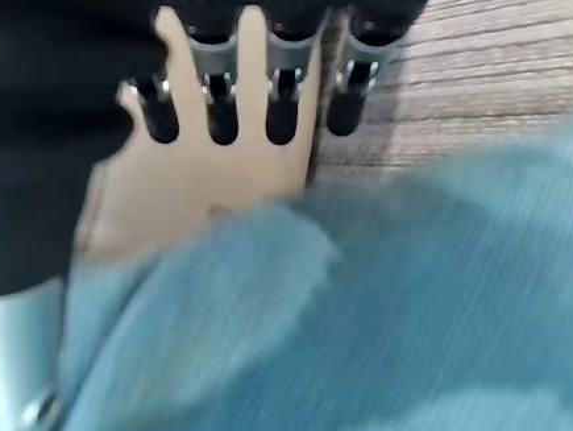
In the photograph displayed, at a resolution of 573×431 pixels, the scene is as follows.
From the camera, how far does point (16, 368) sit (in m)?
0.066

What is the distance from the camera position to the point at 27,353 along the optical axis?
0.219 feet

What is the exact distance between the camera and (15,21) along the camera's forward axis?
1.74 inches

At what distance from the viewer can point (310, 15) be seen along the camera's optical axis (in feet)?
0.392

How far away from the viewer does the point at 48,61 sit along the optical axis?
0.048m

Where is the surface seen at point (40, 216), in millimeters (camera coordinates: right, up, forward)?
(-36, 0, 59)

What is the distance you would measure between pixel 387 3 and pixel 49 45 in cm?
6.1

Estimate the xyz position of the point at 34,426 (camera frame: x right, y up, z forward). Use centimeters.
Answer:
(-4.5, -3.8, 7.3)

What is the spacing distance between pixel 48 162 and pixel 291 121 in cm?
11.8

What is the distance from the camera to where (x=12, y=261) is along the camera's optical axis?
6.0 centimetres

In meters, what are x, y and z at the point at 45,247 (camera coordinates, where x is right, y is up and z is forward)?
(-0.037, -0.005, 0.062)

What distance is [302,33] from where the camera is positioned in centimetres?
14.0

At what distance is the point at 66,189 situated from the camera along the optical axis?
59 mm

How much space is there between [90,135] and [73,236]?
18 millimetres

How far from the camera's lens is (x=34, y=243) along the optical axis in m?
0.060

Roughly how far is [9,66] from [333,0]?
57mm

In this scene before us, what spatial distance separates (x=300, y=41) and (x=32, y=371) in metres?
0.125
